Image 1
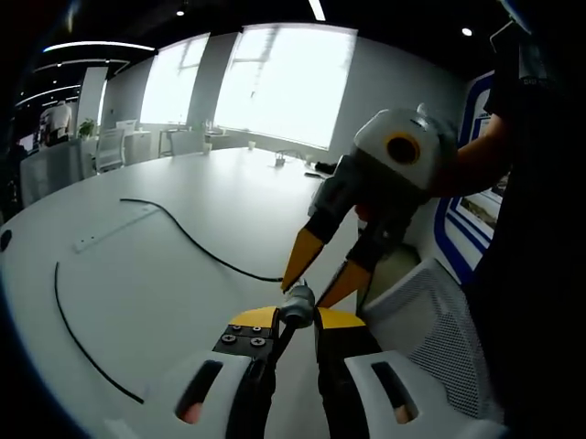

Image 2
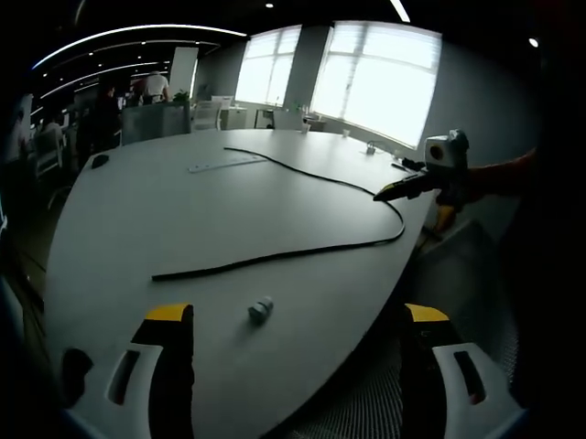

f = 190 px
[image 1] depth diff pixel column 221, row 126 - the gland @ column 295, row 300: 2.52 m.
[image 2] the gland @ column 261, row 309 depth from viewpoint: 0.21 m.
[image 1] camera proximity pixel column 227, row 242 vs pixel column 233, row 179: Pixel column 227, row 242.
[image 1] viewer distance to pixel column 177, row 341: 0.19 m.
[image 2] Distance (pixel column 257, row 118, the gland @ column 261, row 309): 3.87 m.
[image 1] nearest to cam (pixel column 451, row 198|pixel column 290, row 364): Pixel column 290, row 364.
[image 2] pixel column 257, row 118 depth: 3.36 m.
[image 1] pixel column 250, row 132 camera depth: 2.47 m.
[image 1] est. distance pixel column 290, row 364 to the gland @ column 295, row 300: 0.18 m.
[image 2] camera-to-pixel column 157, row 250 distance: 0.26 m.
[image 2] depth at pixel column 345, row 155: 1.07 m.
